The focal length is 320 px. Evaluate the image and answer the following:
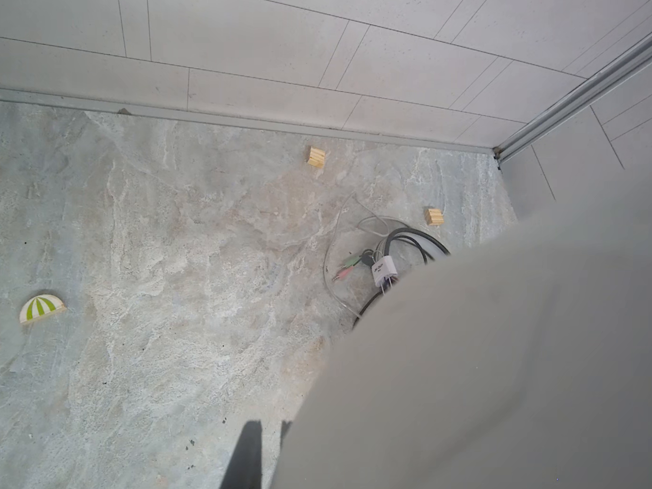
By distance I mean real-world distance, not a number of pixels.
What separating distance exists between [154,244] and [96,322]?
0.130m

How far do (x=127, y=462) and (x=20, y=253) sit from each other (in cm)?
29.5

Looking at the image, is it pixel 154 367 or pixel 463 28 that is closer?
pixel 154 367

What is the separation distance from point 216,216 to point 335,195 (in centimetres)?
23.8

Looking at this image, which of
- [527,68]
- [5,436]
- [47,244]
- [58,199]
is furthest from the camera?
[527,68]

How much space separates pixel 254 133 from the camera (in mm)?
603

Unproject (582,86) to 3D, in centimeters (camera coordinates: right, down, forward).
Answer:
(52.0, -30.6, 78.5)

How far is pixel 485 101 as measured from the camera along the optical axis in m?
0.765

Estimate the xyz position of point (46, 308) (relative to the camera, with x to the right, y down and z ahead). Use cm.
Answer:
(-35.7, 7.6, 34.7)

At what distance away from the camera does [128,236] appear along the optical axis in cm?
43.5

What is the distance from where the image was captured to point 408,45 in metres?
0.589

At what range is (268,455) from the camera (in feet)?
1.385

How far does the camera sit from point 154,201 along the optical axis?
1.546 ft

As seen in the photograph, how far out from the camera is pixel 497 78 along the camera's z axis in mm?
714

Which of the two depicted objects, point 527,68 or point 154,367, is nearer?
point 154,367

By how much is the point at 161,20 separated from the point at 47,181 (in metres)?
0.278

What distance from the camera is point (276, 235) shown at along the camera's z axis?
0.546 m

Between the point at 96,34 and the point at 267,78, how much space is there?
0.270 m

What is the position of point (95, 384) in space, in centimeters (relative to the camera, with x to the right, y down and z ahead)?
(-29.4, 16.8, 35.6)

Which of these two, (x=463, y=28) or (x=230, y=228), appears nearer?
(x=230, y=228)

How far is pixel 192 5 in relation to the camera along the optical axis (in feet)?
1.416

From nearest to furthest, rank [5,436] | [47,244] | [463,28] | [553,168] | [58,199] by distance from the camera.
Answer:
[5,436], [47,244], [58,199], [463,28], [553,168]

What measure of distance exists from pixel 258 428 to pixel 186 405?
0.385m
